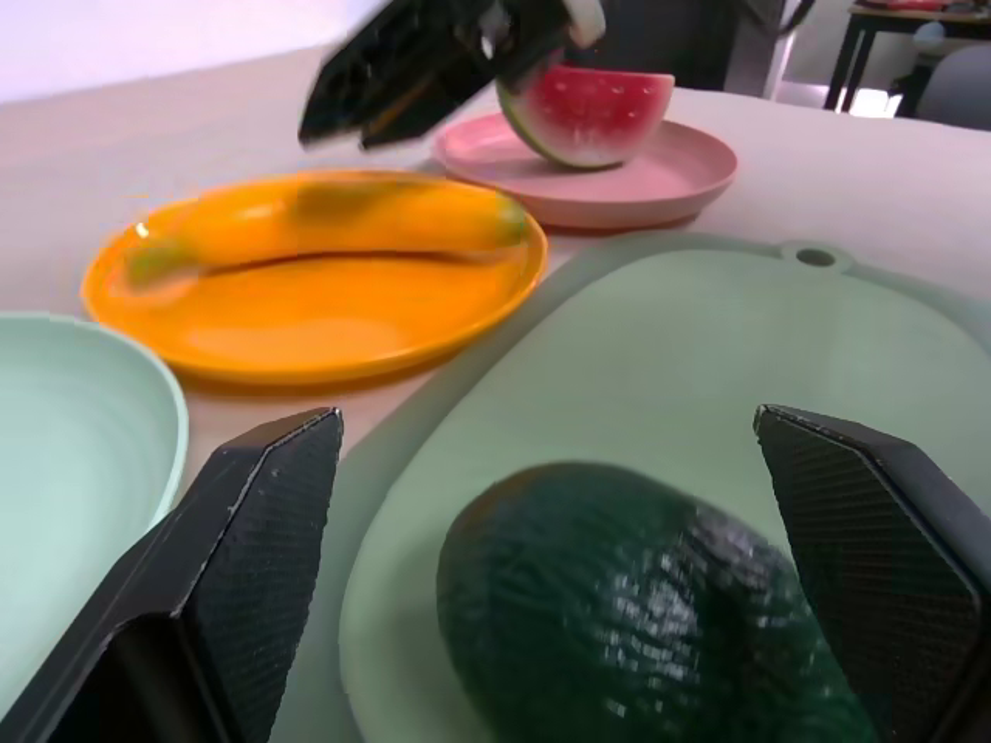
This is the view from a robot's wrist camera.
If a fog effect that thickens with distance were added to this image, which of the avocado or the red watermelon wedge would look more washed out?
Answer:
The red watermelon wedge
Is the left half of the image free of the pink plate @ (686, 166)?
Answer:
Yes
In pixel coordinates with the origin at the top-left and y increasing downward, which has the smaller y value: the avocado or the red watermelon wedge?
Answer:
The red watermelon wedge
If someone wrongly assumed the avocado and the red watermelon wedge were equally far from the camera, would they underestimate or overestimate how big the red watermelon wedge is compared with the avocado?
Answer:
Underestimate
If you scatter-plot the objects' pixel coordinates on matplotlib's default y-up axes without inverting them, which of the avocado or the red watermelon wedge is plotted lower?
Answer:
The red watermelon wedge
